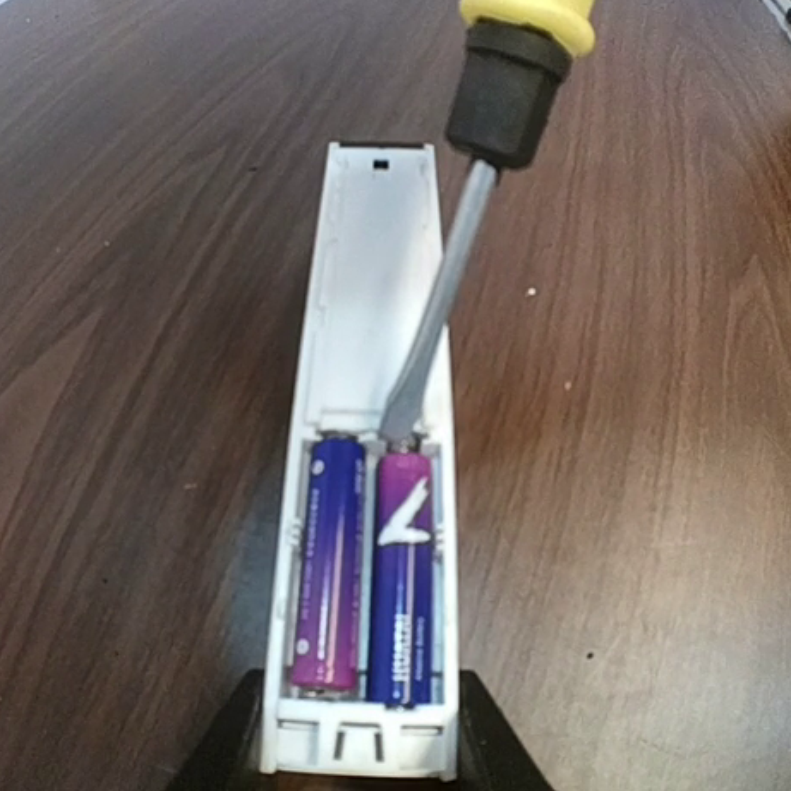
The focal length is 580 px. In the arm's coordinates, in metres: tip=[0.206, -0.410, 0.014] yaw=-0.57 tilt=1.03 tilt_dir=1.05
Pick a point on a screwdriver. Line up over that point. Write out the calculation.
Screwdriver: pixel (531, 28)
Where the gripper would land: (358, 697)
Gap right in the picture ≈ 0.027 m
Gap up in the picture ≈ 0.065 m
Picture right, in the arm's axes = (cos(yaw), sin(yaw)) = (cos(-0.57), sin(-0.57)) = (0.842, -0.540)
Picture up, in the arm's axes = (-sin(yaw), cos(yaw)) = (0.540, 0.842)
Move = gap right × picture right + gap up × picture up = 0.027 × (0.842, -0.540) + 0.065 × (0.540, 0.842) = (0.058, 0.040) m
New position = tip + move = (0.206, -0.410) + (0.058, 0.040) = (0.264, -0.370) m
Distance to move = √(0.058² + 0.040²) = 0.070 m
Lined up to begin with (within 0.02 m)? 0.070 ≥ 0.02, so no
